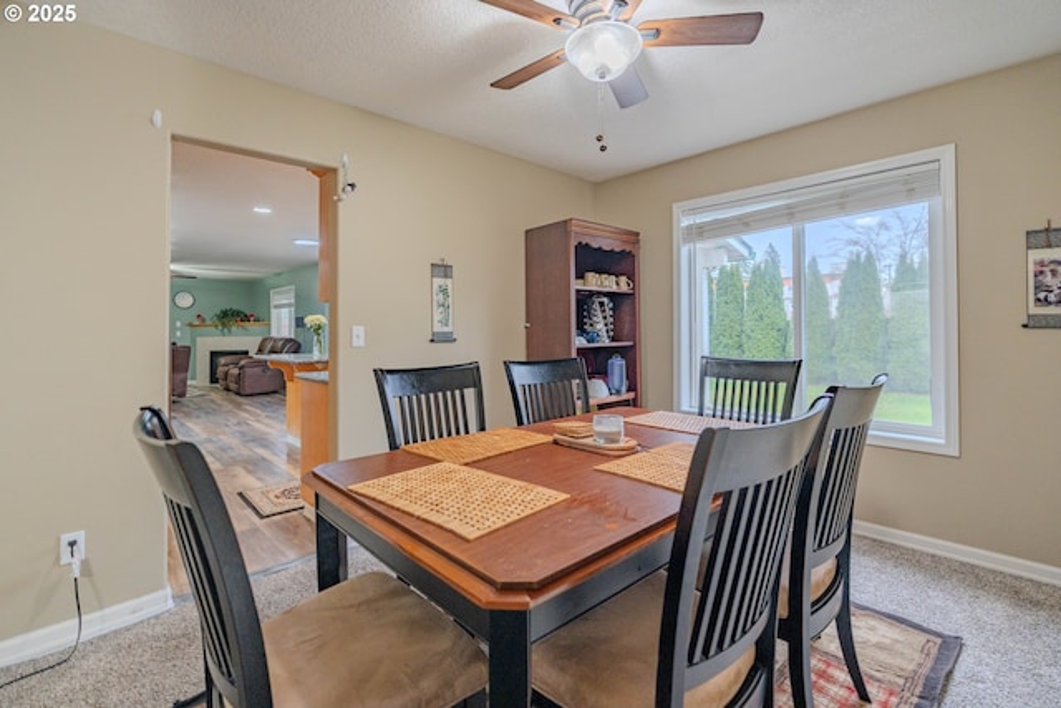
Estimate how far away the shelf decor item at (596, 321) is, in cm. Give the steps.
Opposite edges: (598, 294), (598, 343)
True size: about 37.0 cm
Apparent size = 343 - 294 = 49 px
Focal length: about 490 px
Depth = focal length * true size / apparent size = 490 * 37.0 / 49 = 370.0 cm
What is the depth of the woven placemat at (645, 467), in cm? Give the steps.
Opposite edges: (595, 466), (684, 489)
True size: about 25.6 cm
Apparent size = sqrt((684 - 595)^2 + (489 - 466)^2) = 92 px
Depth = focal length * true size / apparent size = 490 * 25.6 / 92 = 136.3 cm
